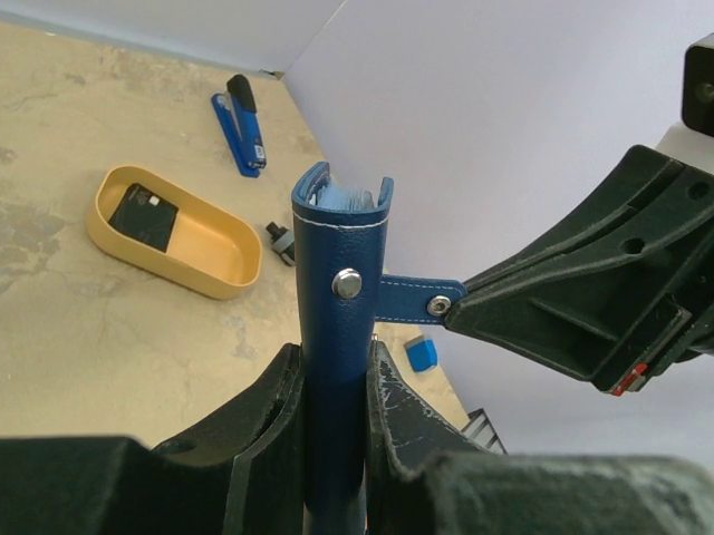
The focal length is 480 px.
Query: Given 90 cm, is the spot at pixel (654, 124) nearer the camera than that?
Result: yes
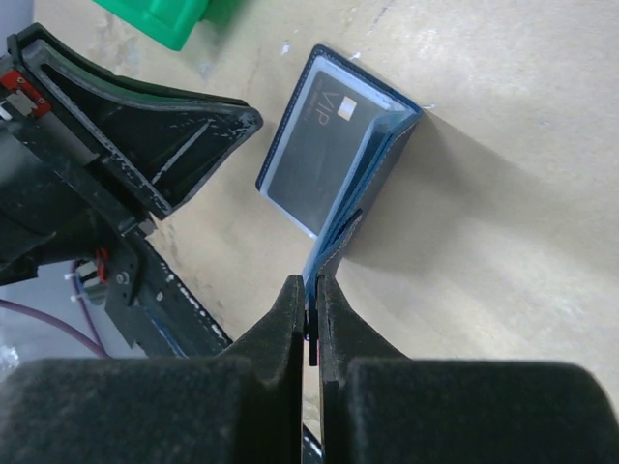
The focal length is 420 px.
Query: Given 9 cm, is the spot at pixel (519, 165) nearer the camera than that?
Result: no
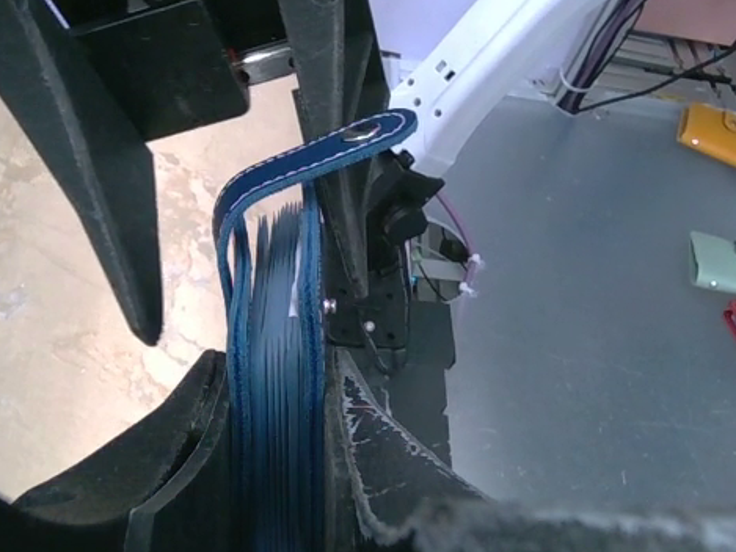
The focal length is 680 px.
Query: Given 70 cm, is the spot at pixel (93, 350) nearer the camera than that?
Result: yes
